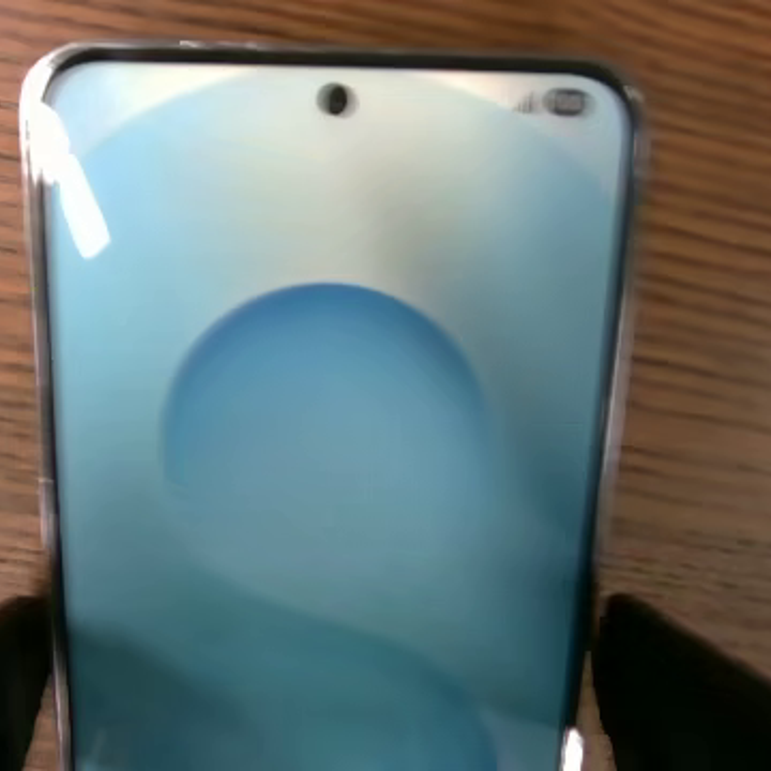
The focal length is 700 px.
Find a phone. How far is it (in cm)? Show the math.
Location: (328, 221)
Opposite edges: (41, 406), (617, 406)
Span in pixels = 617 - 41 = 576 px
Actual span ≈ 7.1 cm
Distance from the camera = focal length × actual span / span in pixels = 700 × 7.1 / 576 = 8.6 cm
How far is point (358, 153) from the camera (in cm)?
7.8
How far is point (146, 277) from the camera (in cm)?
8.0
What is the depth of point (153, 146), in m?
0.078
